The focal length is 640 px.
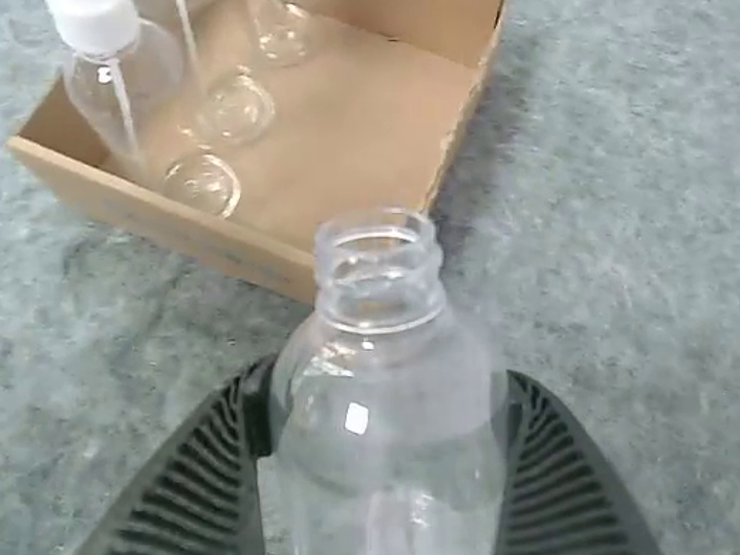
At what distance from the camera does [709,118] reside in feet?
1.059

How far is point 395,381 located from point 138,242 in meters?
0.217

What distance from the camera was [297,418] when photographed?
0.123 metres

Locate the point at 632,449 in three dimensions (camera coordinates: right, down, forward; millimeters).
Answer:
(108, 71, 257)

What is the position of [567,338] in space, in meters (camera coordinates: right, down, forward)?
(0.087, 0.027, 0.277)

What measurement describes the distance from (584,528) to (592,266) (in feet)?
0.723

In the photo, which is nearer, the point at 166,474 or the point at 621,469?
the point at 166,474

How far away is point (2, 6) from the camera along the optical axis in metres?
0.377

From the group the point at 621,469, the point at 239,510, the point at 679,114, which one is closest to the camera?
the point at 239,510

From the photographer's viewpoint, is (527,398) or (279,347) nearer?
(527,398)

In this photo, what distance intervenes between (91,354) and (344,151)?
5.91 inches

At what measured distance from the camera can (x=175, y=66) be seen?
229mm

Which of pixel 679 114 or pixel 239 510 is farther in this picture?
pixel 679 114

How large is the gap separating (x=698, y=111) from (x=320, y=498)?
299 millimetres

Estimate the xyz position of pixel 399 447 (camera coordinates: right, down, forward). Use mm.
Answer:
(6, 32, 121)

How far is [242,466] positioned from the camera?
0.349 feet

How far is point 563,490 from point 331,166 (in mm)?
251

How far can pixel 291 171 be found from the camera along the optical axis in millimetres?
323

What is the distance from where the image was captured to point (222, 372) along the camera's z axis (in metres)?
0.279

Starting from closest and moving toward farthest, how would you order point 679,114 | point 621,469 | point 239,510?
point 239,510, point 621,469, point 679,114

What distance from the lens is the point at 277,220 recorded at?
1.020 feet

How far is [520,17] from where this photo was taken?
0.356 meters
